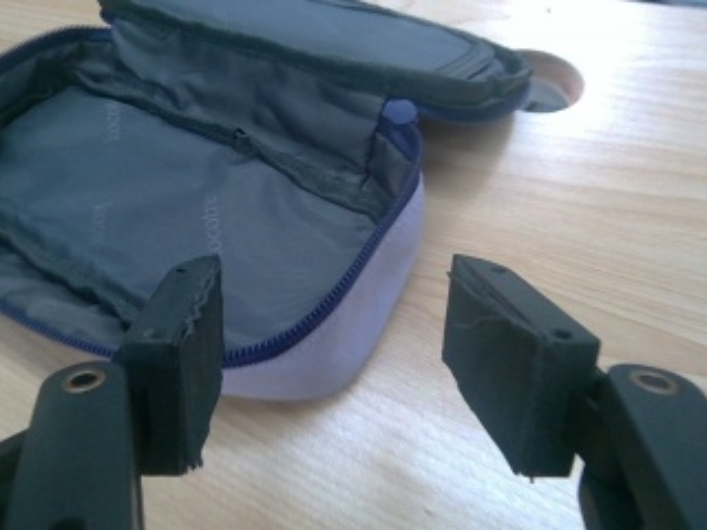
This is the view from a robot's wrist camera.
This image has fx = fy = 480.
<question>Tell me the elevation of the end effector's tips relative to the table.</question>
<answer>The drop is 6.4 centimeters.</answer>
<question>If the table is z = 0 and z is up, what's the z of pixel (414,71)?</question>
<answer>It's 4.3 centimeters up.</answer>
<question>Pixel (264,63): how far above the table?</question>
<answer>It's 3.5 centimeters up.</answer>
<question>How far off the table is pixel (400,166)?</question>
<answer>It's 2.3 centimeters up.</answer>
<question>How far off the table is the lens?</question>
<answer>The camera is at 16.3 centimeters.</answer>
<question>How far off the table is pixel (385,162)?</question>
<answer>Its height is 2.0 centimeters.</answer>
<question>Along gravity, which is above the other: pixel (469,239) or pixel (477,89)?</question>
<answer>It's pixel (477,89).</answer>
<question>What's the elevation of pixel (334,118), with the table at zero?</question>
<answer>Its height is 2.6 centimeters.</answer>
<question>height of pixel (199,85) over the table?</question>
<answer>Its height is 2.2 centimeters.</answer>
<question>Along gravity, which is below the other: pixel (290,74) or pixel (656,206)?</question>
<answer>Pixel (656,206) is lower.</answer>
